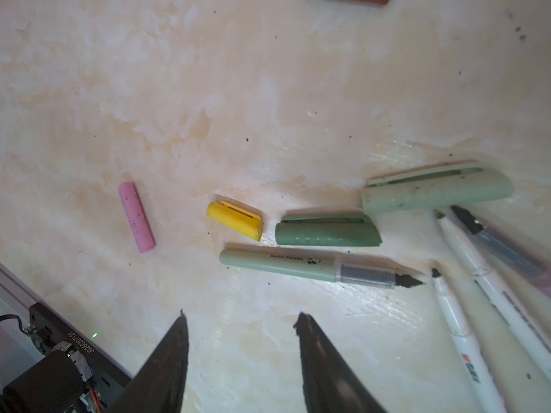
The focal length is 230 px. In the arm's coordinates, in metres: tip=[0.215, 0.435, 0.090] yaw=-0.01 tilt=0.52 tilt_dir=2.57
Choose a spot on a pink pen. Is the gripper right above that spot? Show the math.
Pink pen: at (518, 256)
Going straight down, the gripper lands at: (284, 257)
Error right in the image ≈ 0.108 m
Error up in the image ≈ 0.021 m
Image right, in the arm's axes = (cos(yaw), sin(yaw)) = (cos(-0.01), sin(-0.01)) = (1.000, -0.010)
Image up, in the arm's axes = (-sin(yaw), cos(yaw)) = (0.010, 1.000)
Move = error right * image right + error up * image up = 0.108 * (1.000, -0.010) + 0.021 * (0.010, 1.000) = (0.108, 0.020) m
New position = tip + move = (0.215, 0.435) + (0.108, 0.020) = (0.323, 0.455) m
Length of the move = sqrt(0.108^2 + 0.020^2) = 0.110 m
Lined up (within 0.02 m)? 0.110 >= 0.02, so no
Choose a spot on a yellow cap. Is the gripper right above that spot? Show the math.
Yellow cap: at (235, 220)
Going straight down, the gripper lands at: (284, 257)
Error right in the image ≈ -0.033 m
Error up in the image ≈ 0.022 m
Image right, in the arm's axes = (cos(yaw), sin(yaw)) = (cos(-0.01), sin(-0.01)) = (1.000, -0.010)
Image up, in the arm's axes = (-sin(yaw), cos(yaw)) = (0.010, 1.000)
Move = error right * image right + error up * image up = -0.033 * (1.000, -0.010) + 0.022 * (0.010, 1.000) = (-0.033, 0.022) m
New position = tip + move = (0.215, 0.435) + (-0.033, 0.022) = (0.182, 0.457) m
Length of the move = sqrt((-0.033)^2 + 0.022^2) = 0.040 m
Lined up (within 0.02 m)? 0.040 >= 0.02, so no
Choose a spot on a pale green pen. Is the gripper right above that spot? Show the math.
Pale green pen: at (302, 266)
Going straight down, the gripper lands at: (284, 257)
Error right in the image ≈ 0.012 m
Error up in the image ≈ -0.003 m
Image right, in the arm's axes = (cos(yaw), sin(yaw)) = (cos(-0.01), sin(-0.01)) = (1.000, -0.010)
Image up, in the arm's axes = (-sin(yaw), cos(yaw)) = (0.010, 1.000)
Move = error right * image right + error up * image up = 0.012 * (1.000, -0.010) + (-0.003) * (0.010, 1.000) = (0.012, -0.003) m
New position = tip + move = (0.215, 0.435) + (0.012, -0.003) = (0.227, 0.432) m
Length of the move = sqrt(0.012^2 + (-0.003)^2) = 0.012 m
Lined up (within 0.02 m)? 0.012 < 0.02, so yes
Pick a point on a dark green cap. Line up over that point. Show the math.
Dark green cap: at (328, 230)
Going straight down, the gripper lands at: (284, 257)
Error right in the image ≈ 0.026 m
Error up in the image ≈ 0.022 m
Image right, in the arm's axes = (cos(yaw), sin(yaw)) = (cos(-0.01), sin(-0.01)) = (1.000, -0.010)
Image up, in the arm's axes = (-sin(yaw), cos(yaw)) = (0.010, 1.000)
Move = error right * image right + error up * image up = 0.026 * (1.000, -0.010) + 0.022 * (0.010, 1.000) = (0.026, 0.022) m
New position = tip + move = (0.215, 0.435) + (0.026, 0.022) = (0.241, 0.457) m
Length of the move = sqrt(0.026^2 + 0.022^2) = 0.034 m
Lined up before the move (within 0.02 m)? 0.034 >= 0.02, so no
